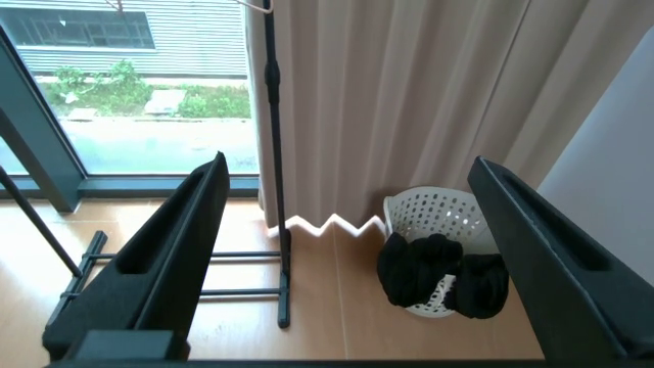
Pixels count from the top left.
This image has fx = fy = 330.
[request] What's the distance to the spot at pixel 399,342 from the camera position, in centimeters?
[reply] Somewhere near 104.3 cm.
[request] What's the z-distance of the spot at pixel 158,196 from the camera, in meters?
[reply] It's 1.468 m away.
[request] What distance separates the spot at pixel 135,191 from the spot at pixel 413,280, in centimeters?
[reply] Roughly 123.4 cm.
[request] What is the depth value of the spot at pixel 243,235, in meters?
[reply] Somewhere near 1.295 m.
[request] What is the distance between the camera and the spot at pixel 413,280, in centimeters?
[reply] That's 88.5 cm.
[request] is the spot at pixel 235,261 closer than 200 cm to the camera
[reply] yes
